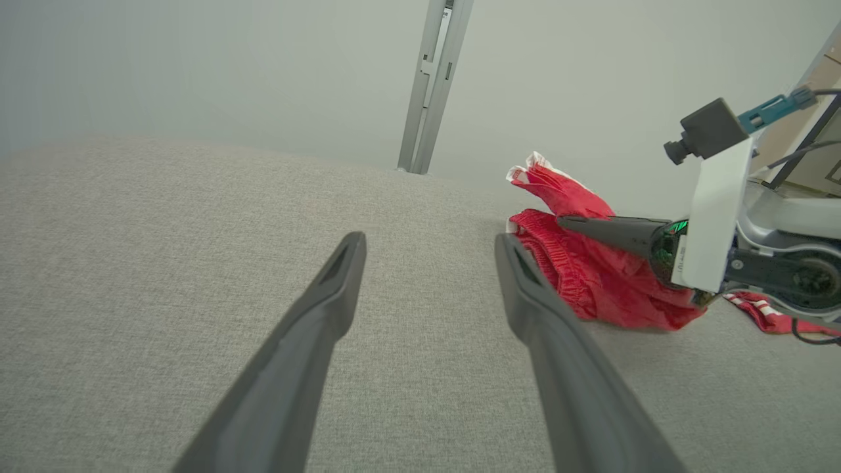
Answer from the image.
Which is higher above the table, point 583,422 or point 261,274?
point 583,422
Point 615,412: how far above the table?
about 15.3 centimetres
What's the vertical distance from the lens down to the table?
about 20.3 centimetres
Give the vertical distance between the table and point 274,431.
about 13.8 centimetres
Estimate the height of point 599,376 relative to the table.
about 15.2 centimetres
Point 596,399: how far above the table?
about 15.1 centimetres
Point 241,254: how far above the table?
about 0.0 centimetres
